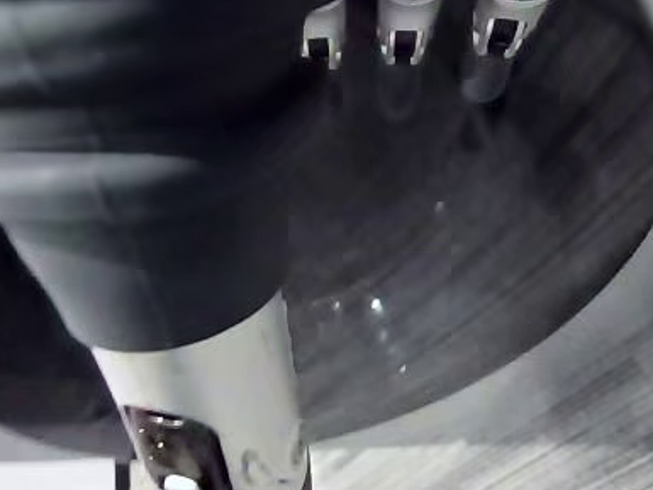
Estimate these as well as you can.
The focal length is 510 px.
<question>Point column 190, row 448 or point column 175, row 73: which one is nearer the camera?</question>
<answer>point column 175, row 73</answer>
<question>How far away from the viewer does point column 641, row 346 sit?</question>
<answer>567 millimeters</answer>
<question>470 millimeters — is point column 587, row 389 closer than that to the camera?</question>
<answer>nope</answer>
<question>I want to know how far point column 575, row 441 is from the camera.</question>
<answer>604 millimeters</answer>
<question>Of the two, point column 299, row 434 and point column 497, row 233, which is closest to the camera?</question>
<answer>point column 299, row 434</answer>
